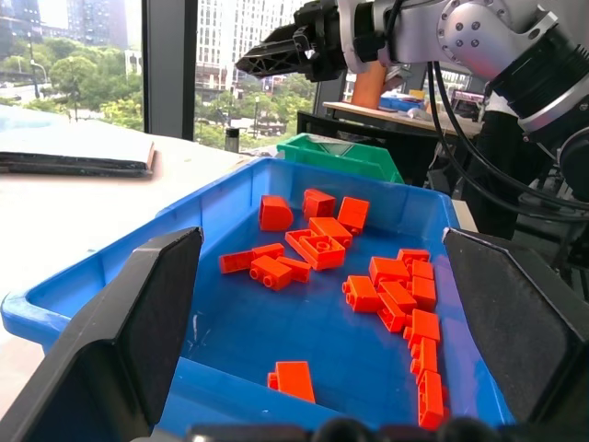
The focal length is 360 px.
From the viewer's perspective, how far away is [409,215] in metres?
0.437

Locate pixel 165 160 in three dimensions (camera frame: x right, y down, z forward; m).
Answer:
(-0.222, -0.109, 0.621)

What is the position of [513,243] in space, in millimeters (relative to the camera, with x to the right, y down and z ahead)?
(48, 4, 79)

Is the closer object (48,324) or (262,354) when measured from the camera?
(48,324)

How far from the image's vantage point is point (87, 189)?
18.40 inches

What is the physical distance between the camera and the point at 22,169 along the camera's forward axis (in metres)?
0.480

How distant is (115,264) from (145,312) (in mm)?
176

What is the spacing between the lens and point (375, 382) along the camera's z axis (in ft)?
0.724

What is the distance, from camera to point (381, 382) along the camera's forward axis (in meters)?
0.221

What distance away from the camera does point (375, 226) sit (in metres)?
0.450

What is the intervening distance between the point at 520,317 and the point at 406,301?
218mm

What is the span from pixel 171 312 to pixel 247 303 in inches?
7.85

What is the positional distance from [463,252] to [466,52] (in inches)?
9.63

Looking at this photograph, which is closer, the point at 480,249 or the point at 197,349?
the point at 480,249

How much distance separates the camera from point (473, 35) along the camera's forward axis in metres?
0.263

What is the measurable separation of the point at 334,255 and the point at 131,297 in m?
0.274

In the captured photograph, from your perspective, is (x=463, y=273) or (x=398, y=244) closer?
(x=463, y=273)

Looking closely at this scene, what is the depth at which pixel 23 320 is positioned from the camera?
0.153 meters

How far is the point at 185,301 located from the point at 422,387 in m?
0.177

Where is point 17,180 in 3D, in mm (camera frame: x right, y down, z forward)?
(-355, -56, 459)

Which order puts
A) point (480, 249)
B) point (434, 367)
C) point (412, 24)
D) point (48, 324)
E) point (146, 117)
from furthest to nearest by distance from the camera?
point (146, 117) > point (412, 24) > point (434, 367) > point (48, 324) > point (480, 249)

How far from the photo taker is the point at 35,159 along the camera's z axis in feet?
1.589

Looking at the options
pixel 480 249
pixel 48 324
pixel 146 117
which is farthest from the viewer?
pixel 146 117
